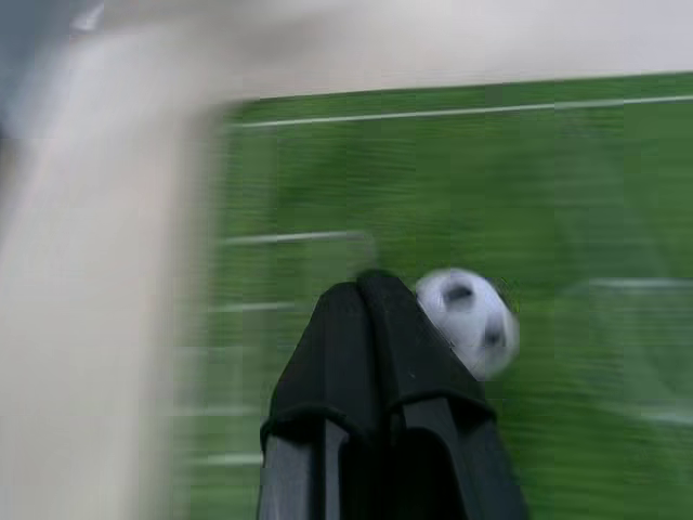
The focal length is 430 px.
**Say the depth of the soccer ball at (468,322).**
8.9 centimeters.

**What distance is there between the surface at (591,91) and the soccer ball at (468,322)?**
12.7 centimeters.

**I'd like the distance from the camera to the surface at (591,91).**
16.2 centimeters.

**Depth to the surface at (441,195), please.**
14.0 centimeters.

**The surface at (404,94) closer than 10 centimeters to the lens? Write 1 for yes and 0 for no.**
0

